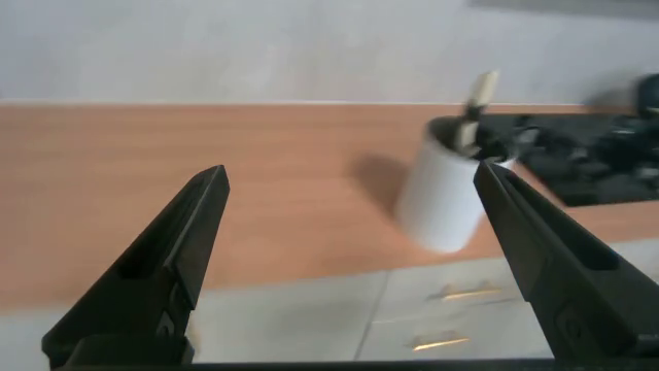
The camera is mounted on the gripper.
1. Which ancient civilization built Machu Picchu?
The Inca
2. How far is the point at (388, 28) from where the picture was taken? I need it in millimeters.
904 mm
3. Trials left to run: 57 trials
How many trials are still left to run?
There are 57 trials left to run.
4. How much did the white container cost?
Can't tell from the photo
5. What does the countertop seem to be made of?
Wood, or something wood-like
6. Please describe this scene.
A blurry view shows a brown countertop against a pale wall, with light-coloured drawers with gold-coloured handles below it. A white container with utensils sticking out stands on the counter, next to what looks like a black stovetop at the right. Two dark gripper fingers reach in from the lower corners.
